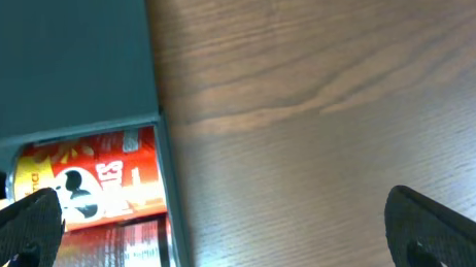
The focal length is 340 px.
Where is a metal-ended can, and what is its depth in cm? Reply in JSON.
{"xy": [98, 168], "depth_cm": 22.3}
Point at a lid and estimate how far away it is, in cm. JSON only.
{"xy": [22, 67], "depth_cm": 22.1}
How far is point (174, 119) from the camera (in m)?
0.294
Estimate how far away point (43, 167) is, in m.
0.222
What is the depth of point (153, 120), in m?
0.213
